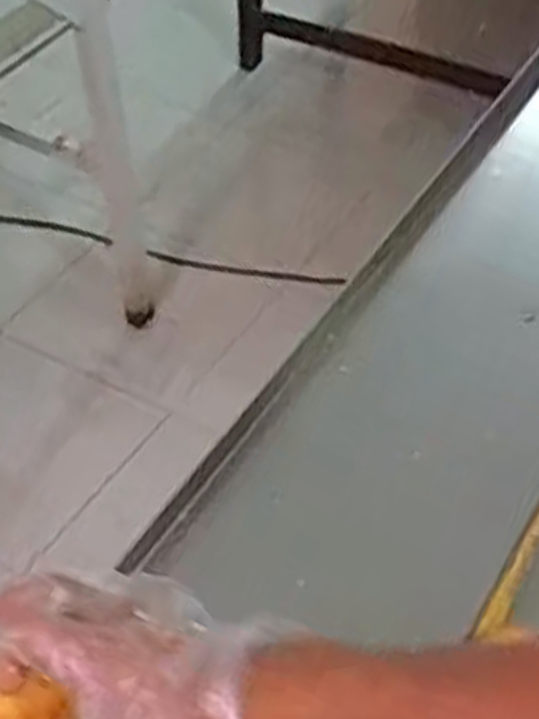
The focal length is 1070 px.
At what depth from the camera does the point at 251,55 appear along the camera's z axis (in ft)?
8.090

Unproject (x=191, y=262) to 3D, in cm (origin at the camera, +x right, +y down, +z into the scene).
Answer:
(-14.8, -18.0, 208.0)

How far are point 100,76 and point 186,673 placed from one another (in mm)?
1312

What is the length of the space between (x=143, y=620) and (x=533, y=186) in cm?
62.5

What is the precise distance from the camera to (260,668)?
45.8cm

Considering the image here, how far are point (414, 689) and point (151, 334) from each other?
1.576 meters

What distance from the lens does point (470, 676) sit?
42.9cm

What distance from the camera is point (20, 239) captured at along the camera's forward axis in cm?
207.8

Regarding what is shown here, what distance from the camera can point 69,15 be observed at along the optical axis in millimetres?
1498

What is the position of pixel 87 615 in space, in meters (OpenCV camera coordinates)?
(-0.086, 0.122, 0.501)

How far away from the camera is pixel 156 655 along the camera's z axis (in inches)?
18.58

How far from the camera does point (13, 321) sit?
6.571ft

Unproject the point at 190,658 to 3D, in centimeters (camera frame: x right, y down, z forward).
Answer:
(-3.6, 13.5, 47.5)

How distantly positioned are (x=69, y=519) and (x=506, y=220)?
966 millimetres

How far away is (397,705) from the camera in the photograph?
1.430ft

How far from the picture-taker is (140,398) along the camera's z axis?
186.7 centimetres
